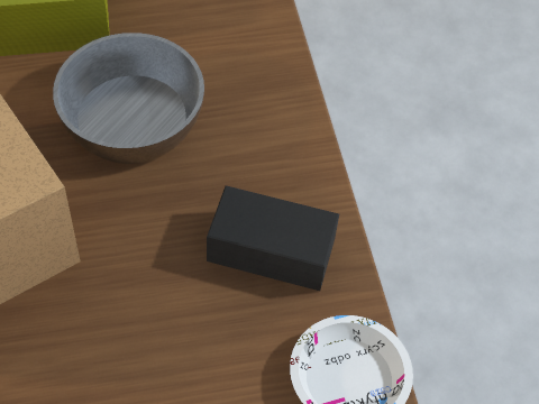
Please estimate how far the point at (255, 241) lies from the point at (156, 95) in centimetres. 13 cm
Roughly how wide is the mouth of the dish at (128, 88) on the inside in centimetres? 8 cm
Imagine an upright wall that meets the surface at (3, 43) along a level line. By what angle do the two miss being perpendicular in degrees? 90°
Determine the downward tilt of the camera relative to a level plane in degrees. 56°
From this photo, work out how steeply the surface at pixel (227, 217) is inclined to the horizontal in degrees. 0°
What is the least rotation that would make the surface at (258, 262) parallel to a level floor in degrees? 90°
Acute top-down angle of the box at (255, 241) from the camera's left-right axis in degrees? 15°
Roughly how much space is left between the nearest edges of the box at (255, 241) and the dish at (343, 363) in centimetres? 2 cm
